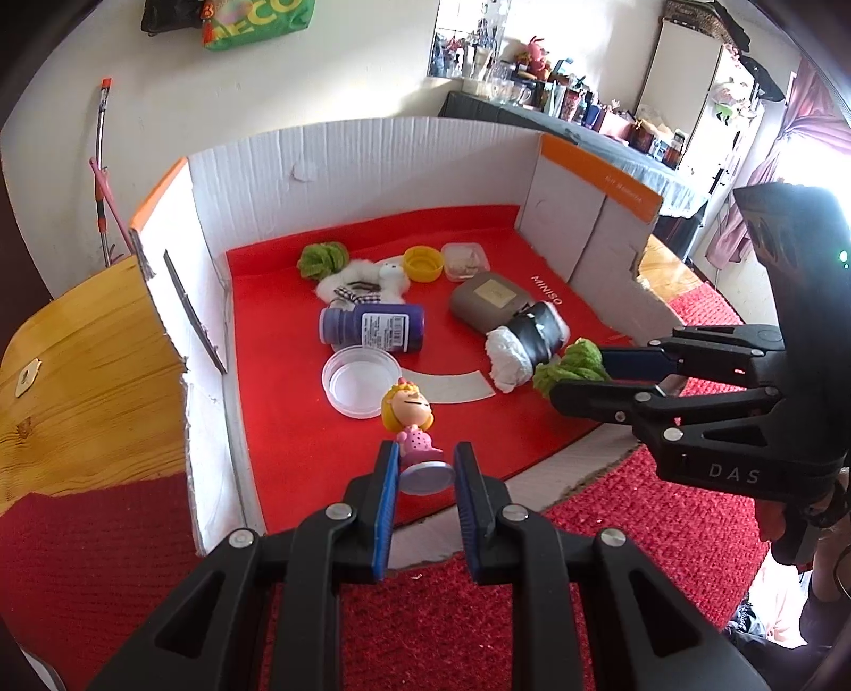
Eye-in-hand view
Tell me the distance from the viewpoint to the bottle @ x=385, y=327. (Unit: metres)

Approximately 0.171 metres.

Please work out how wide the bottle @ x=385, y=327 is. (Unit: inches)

Approximately 0.9 inches.

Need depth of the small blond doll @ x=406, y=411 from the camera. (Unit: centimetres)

Approximately 12.6 centimetres.

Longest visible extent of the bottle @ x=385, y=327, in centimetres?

Approximately 5.8 centimetres.

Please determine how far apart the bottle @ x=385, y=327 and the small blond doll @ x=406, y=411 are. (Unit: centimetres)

Approximately 6.1 centimetres.

